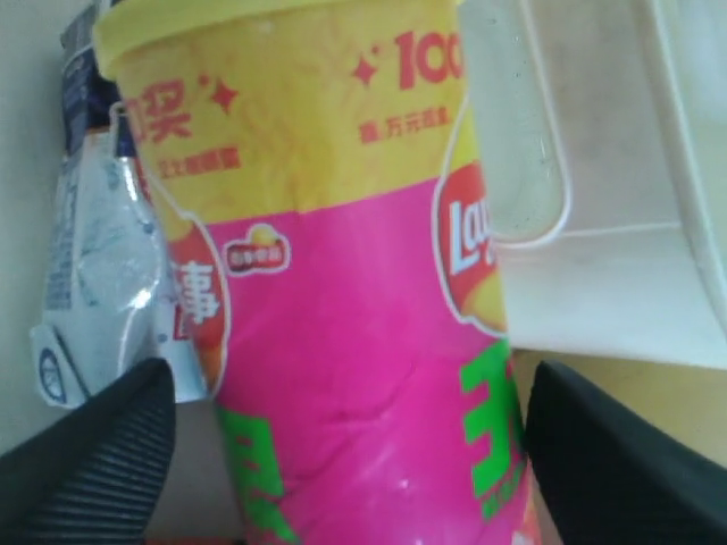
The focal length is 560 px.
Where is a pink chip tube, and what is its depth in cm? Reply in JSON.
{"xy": [341, 340], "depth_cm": 9.3}
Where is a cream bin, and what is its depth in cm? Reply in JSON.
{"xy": [602, 228], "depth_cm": 12.0}
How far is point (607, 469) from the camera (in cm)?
8.0
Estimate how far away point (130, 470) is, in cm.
8.3
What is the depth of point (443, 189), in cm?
9.7
